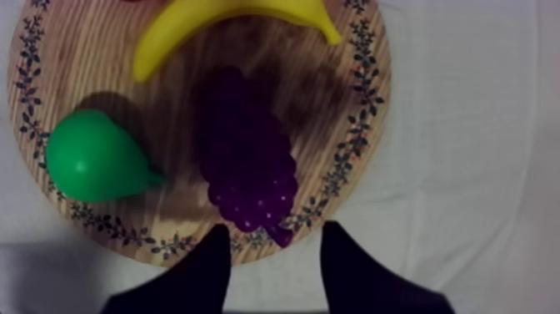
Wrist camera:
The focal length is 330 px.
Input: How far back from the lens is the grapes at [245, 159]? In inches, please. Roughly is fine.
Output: around 8 inches
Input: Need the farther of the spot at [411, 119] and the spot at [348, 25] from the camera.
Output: the spot at [411, 119]
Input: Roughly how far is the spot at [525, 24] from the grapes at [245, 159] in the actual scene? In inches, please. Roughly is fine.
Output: around 13 inches
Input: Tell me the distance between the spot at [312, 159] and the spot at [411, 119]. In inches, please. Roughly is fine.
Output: around 4 inches
